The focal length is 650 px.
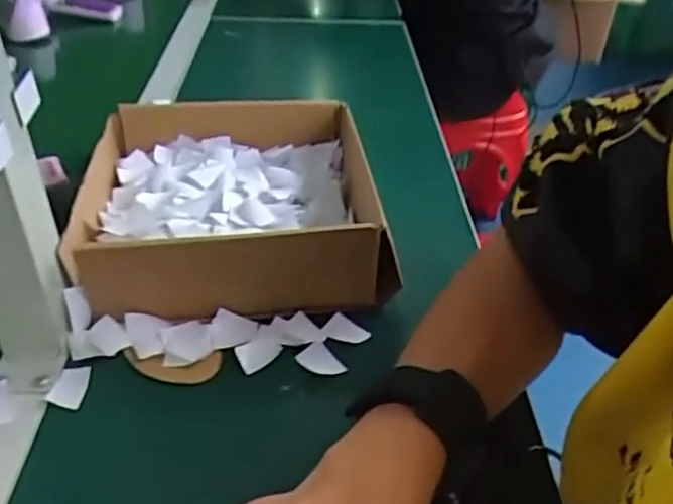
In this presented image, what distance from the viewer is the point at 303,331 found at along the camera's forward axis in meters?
0.44

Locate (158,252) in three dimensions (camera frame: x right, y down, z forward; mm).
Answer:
(-111, 0, 407)

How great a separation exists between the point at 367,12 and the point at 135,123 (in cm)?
42.3

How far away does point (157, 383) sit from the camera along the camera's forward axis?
16.17 inches

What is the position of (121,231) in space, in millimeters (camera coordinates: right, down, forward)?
(-152, -15, 460)

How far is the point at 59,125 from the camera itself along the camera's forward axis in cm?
105.0

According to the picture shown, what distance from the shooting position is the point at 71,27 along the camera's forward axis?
947mm

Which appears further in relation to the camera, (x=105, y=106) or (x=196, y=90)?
(x=196, y=90)

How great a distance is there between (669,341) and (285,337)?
0.24 metres

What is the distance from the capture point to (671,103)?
0.946 feet

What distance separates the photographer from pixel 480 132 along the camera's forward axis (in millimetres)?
1435

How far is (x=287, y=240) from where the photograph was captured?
421 mm

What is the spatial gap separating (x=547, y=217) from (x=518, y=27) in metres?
1.15

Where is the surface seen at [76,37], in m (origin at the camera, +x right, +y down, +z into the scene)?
(-0.384, -0.316, 0.959)

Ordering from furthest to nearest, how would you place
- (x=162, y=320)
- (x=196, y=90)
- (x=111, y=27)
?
(x=196, y=90) → (x=111, y=27) → (x=162, y=320)

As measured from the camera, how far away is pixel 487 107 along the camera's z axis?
154.5cm

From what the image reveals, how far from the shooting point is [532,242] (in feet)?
1.12

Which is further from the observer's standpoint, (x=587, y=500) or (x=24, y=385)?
(x=24, y=385)

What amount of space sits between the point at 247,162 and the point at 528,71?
3.354 ft

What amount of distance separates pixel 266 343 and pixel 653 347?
239 millimetres

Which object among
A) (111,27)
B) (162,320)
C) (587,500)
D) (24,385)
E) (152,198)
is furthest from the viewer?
(111,27)

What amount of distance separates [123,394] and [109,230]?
0.12 m

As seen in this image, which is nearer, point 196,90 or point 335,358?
point 335,358
